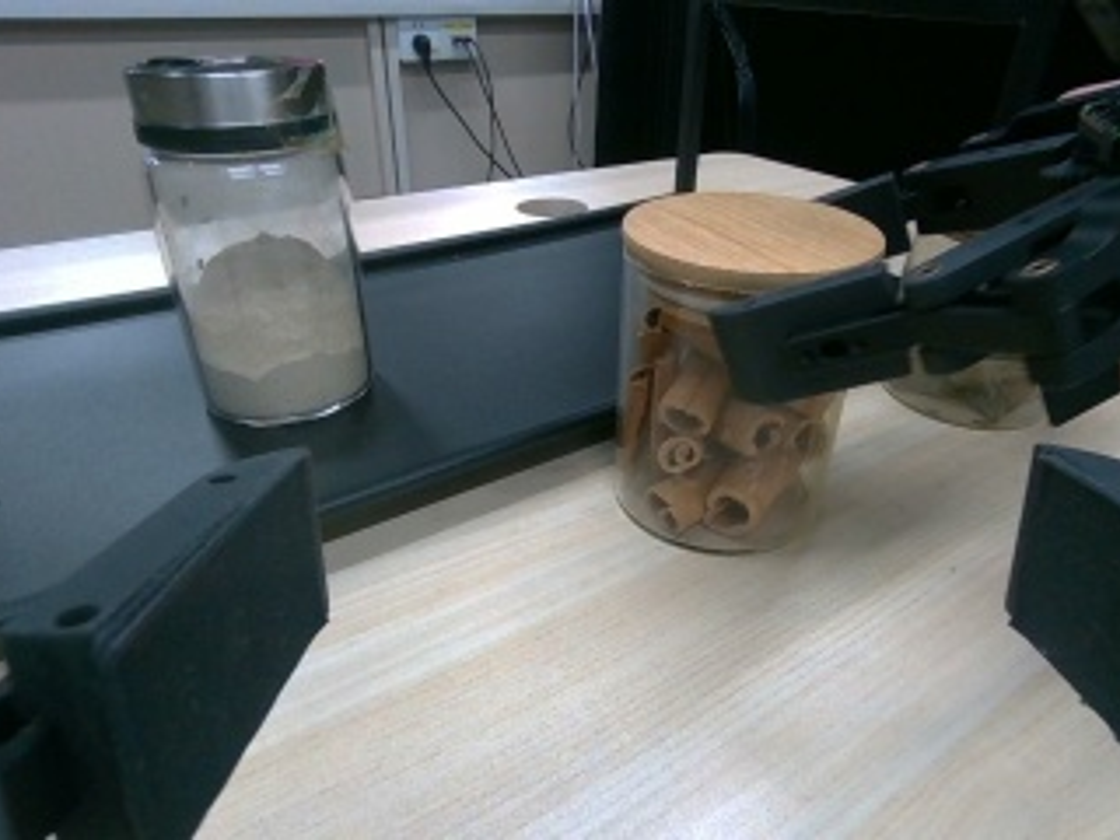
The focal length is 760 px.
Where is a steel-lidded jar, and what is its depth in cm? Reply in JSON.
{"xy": [232, 113], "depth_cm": 21.5}
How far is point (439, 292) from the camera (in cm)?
38.9
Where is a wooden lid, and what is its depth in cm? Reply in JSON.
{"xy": [712, 239], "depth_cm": 20.4}
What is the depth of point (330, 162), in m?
0.244
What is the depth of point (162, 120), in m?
0.216
